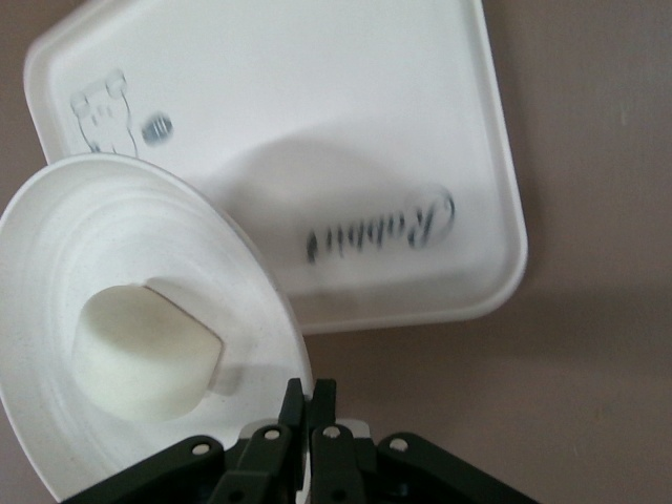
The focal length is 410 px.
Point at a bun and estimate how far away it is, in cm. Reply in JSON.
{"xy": [142, 352], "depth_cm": 17.4}
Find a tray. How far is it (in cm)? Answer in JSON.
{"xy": [316, 95], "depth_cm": 20.7}
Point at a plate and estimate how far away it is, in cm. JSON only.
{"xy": [63, 242], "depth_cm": 21.2}
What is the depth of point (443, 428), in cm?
21.9
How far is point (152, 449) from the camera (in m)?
0.22
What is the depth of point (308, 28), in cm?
20.1
